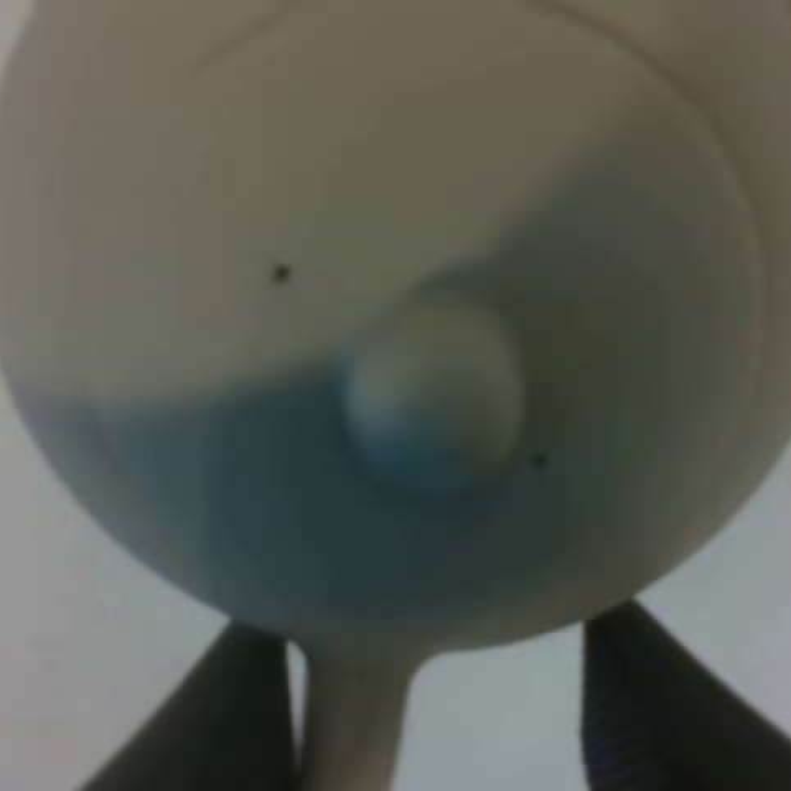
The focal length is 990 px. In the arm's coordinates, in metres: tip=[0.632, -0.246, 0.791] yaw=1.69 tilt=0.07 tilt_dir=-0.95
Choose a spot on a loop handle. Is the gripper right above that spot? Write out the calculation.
Loop handle: at (353, 725)
Spot straight below the gripper: (435, 461)
Gap right in the picture ≈ -0.008 m
Gap up in the picture ≈ 0.002 m
Picture right, in the arm's axes = (cos(yaw), sin(yaw)) = (cos(1.69), sin(1.69)) = (-0.119, 0.993)
Picture up, in the arm's axes = (-sin(yaw), cos(yaw)) = (-0.993, -0.119)
Move = gap right × picture right + gap up × picture up = -0.008 × (-0.119, 0.993) + 0.002 × (-0.993, -0.119) = (-0.001, -0.008) m
Target = tip + move = (0.632, -0.246) + (-0.001, -0.008) = (0.631, -0.254) m
Distance to move = √((-0.001)² + (-0.008)²) = 0.008 m
Lined up (within 0.02 m)? 0.008 < 0.02, so yes
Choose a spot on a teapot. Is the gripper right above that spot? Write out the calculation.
Teapot: at (394, 330)
Spot straight below the gripper: (435, 461)
Gap right in the picture ≈ -0.003 m
Gap up in the picture ≈ 0.049 m
Picture right, in the arm's axes = (cos(yaw), sin(yaw)) = (cos(1.69), sin(1.69)) = (-0.119, 0.993)
Picture up, in the arm's axes = (-sin(yaw), cos(yaw)) = (-0.993, -0.119)
Move = gap right × picture right + gap up × picture up = -0.003 × (-0.119, 0.993) + 0.049 × (-0.993, -0.119) = (-0.048, -0.009) m
Target = tip + move = (0.632, -0.246) + (-0.048, -0.009) = (0.584, -0.255) m
Distance to move = √((-0.048)² + (-0.009)²) = 0.049 m
Lined up (within 0.02 m)? 0.049 ≥ 0.02, so no
